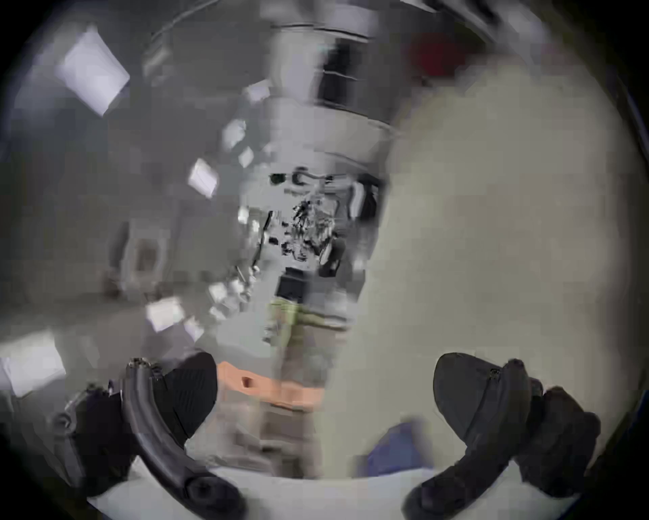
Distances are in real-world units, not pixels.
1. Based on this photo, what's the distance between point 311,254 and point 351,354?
10.3 feet
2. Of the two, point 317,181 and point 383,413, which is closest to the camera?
point 383,413
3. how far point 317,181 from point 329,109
3.7 feet
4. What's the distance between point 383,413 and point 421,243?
2.0 feet
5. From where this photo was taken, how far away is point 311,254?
12.9 feet
